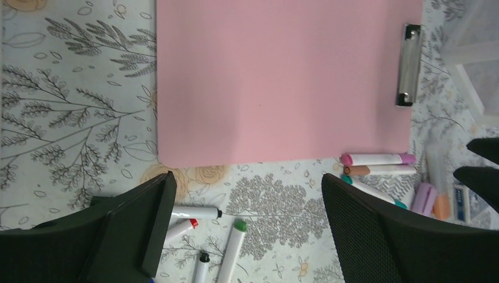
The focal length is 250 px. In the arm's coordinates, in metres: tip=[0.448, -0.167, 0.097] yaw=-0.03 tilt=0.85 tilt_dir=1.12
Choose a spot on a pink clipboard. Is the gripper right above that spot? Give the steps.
Pink clipboard: at (278, 69)
Going straight down, the gripper lands at: (207, 155)
Error right in the picture ~ 0.069 m
Error up in the picture ~ 0.079 m
Picture right, in the arm's axes = (cos(yaw), sin(yaw)) = (cos(-0.03), sin(-0.03)) = (1.000, -0.030)
Picture up, in the arm's axes = (-sin(yaw), cos(yaw)) = (0.030, 1.000)
Move = error right * picture right + error up * picture up = 0.069 * (1.000, -0.030) + 0.079 * (0.030, 1.000) = (0.071, 0.077) m
Goal = tip + move = (0.448, -0.167) + (0.071, 0.077) = (0.519, -0.090) m
Distance to move = sqrt(0.071**2 + 0.077**2) = 0.105 m
Lined up (within 0.02 m)? 0.105 >= 0.02, so no
